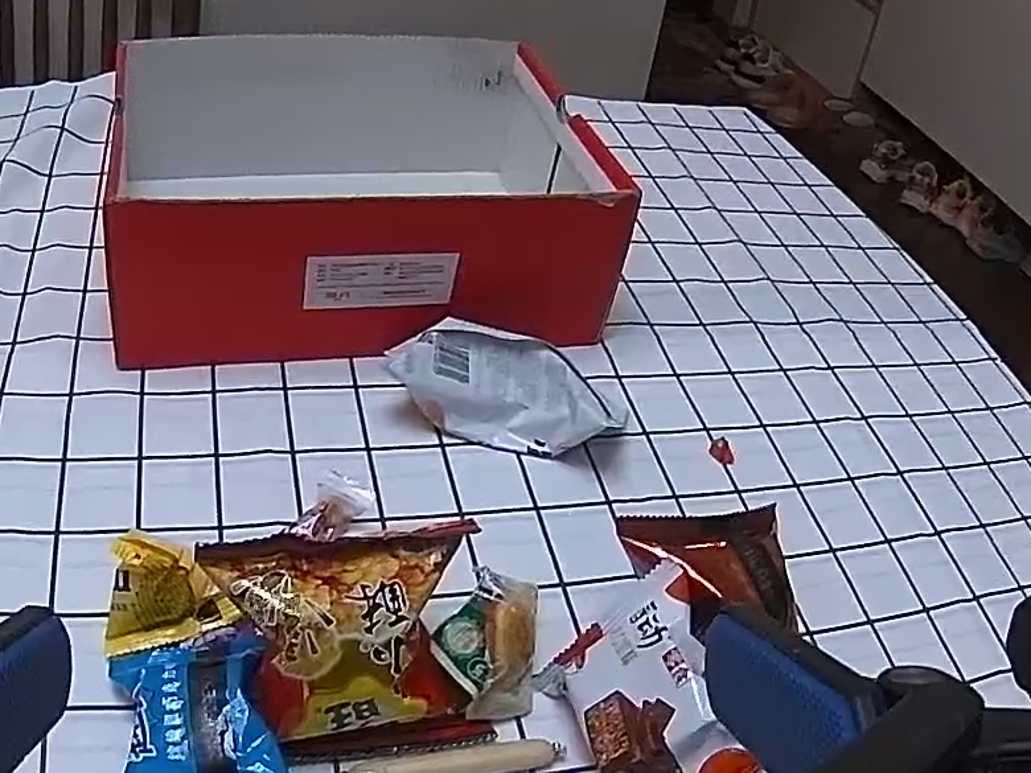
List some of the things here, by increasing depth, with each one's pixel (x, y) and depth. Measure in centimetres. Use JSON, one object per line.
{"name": "red snack bag", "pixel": [349, 649], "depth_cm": 33.7}
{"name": "green snack packet", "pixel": [487, 646], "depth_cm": 37.2}
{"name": "yellow snack packet", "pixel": [160, 596], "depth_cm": 38.6}
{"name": "red snack bag", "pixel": [719, 560], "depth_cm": 38.7}
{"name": "red cardboard box", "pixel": [475, 198], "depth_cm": 48.7}
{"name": "white snack bag", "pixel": [491, 387], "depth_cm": 50.7}

